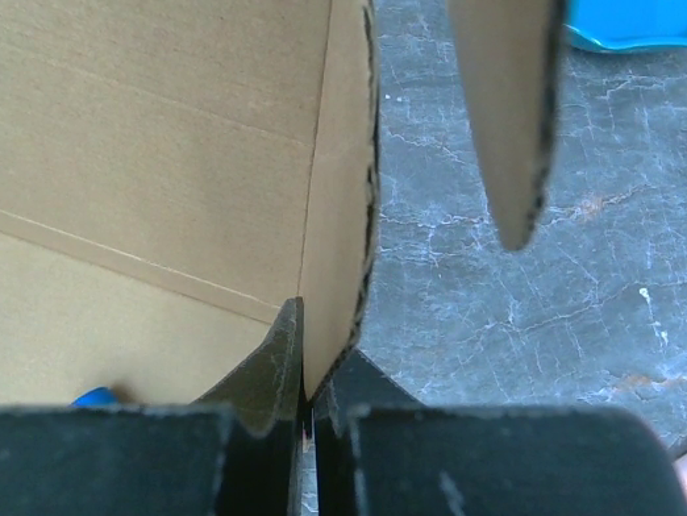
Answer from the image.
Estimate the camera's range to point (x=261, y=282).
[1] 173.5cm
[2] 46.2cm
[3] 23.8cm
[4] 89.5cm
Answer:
[3] 23.8cm
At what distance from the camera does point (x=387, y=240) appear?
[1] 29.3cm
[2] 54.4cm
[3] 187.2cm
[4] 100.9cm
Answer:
[1] 29.3cm
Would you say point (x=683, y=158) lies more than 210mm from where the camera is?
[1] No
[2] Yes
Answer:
[2] Yes
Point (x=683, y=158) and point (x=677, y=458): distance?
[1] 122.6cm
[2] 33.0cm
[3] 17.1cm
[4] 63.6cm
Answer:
[3] 17.1cm
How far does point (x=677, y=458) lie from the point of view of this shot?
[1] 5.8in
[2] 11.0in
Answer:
[2] 11.0in
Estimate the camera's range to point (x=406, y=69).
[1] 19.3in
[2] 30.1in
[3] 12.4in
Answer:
[3] 12.4in
